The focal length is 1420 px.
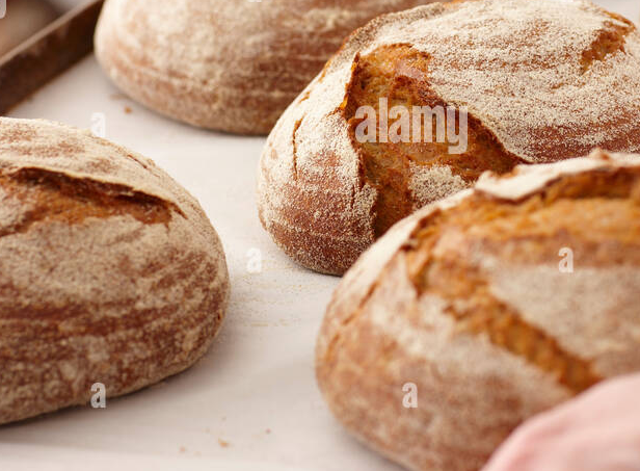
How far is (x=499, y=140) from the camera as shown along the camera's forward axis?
4.20 ft

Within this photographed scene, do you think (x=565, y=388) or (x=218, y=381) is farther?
(x=218, y=381)

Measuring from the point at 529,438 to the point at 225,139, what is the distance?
36.0 inches

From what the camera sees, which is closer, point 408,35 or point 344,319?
point 344,319

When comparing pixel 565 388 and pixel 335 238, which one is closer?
pixel 565 388

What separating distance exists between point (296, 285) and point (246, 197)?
0.21 meters

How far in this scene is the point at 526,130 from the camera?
129 cm

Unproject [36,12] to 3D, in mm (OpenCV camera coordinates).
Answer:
(-835, -658, 4230)

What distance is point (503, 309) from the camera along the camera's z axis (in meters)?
0.98

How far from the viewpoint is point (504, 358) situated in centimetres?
97

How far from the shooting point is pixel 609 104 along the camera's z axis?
1.32 metres

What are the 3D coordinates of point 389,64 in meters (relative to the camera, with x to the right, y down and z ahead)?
(0.06, -0.16, 1.33)

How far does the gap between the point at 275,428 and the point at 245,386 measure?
72 mm

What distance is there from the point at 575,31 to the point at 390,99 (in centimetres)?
20

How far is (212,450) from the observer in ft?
3.55

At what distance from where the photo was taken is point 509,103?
1.29 m

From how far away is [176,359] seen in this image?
117 centimetres

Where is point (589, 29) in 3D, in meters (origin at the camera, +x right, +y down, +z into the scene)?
(0.26, -0.20, 1.37)

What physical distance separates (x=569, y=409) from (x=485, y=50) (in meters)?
0.59

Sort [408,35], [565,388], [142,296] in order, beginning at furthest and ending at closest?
[408,35] > [142,296] > [565,388]

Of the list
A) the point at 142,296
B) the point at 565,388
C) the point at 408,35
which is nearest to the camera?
the point at 565,388

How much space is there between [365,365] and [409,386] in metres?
0.05

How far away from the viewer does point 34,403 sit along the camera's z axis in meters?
1.11
